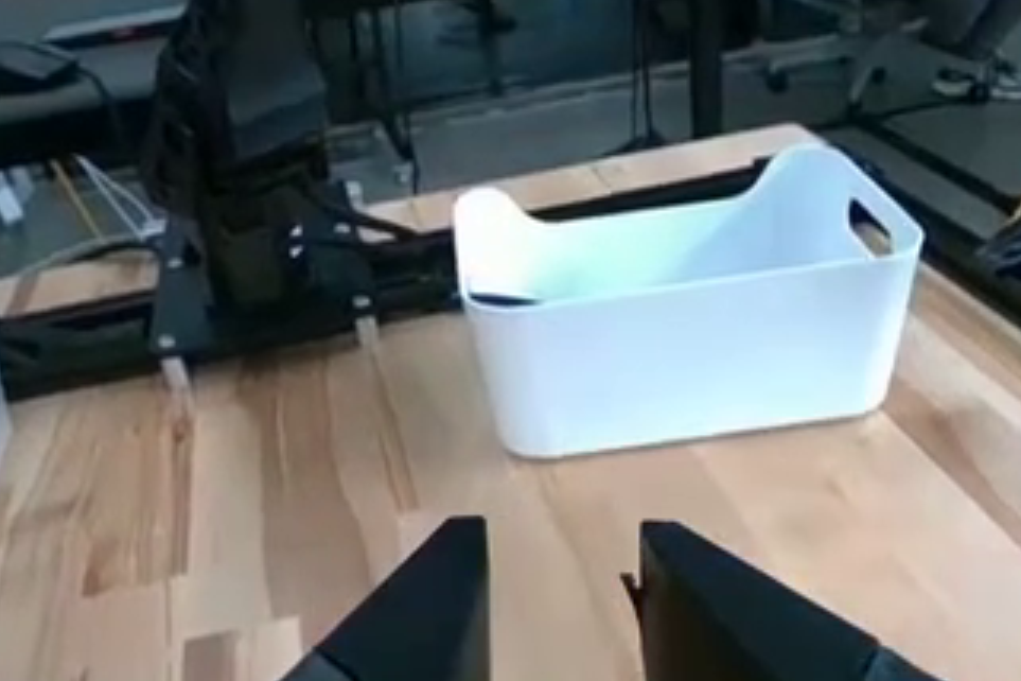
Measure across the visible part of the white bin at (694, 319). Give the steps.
True span: about 18.3 cm
Edge pixels: (472, 329), (914, 269)
Span in the image = sqrt((914 - 472)^2 + (329 - 269)^2) = 446 px
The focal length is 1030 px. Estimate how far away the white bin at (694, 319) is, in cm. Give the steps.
Distance = focal length * true span / span in the image = 1030 * 18.3 / 446 = 42.3 cm
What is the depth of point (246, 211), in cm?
55.2
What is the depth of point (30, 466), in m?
0.510
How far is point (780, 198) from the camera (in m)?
0.534
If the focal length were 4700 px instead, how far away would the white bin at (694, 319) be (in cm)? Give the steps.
Distance = focal length * true span / span in the image = 4700 * 18.3 / 446 = 192.8 cm
